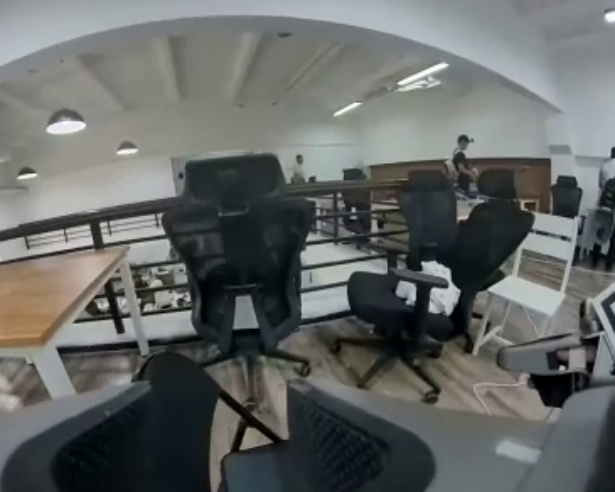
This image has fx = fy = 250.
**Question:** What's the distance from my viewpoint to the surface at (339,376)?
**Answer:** 1.36 metres

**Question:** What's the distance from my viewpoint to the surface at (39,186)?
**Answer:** 3.78 metres

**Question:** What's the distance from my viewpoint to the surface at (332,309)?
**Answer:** 2.01 metres

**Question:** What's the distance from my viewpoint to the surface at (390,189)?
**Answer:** 2.07 metres

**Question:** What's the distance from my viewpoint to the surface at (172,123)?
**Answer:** 5.20 metres

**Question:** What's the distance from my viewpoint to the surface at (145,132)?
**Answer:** 4.92 metres

